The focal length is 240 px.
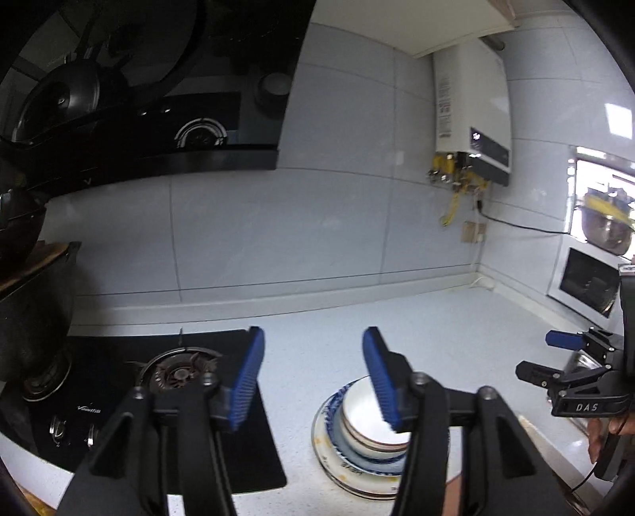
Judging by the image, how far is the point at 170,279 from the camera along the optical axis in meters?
0.558

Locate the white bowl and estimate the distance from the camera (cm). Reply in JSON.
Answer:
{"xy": [365, 417], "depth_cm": 22.5}

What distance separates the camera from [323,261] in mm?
696

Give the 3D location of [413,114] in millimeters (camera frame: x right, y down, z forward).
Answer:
(317, -489, 629)

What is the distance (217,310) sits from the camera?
0.621 metres

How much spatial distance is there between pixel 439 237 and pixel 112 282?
1.095 meters

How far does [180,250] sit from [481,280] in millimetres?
1259

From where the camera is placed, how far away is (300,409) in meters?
0.398

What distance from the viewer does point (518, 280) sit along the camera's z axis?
80.9cm

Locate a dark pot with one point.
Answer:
(28, 310)

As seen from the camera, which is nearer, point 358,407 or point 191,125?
point 358,407

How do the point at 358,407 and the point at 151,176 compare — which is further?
the point at 151,176

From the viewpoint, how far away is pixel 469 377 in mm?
427

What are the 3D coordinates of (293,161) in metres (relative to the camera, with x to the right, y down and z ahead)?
(-0.052, -0.263, 0.569)

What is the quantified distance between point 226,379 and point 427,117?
88.8 cm

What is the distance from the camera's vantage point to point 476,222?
2.991 feet

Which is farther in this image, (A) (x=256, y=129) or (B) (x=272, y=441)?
(A) (x=256, y=129)

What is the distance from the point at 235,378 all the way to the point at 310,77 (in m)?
0.680

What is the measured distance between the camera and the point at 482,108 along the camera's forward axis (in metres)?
0.527
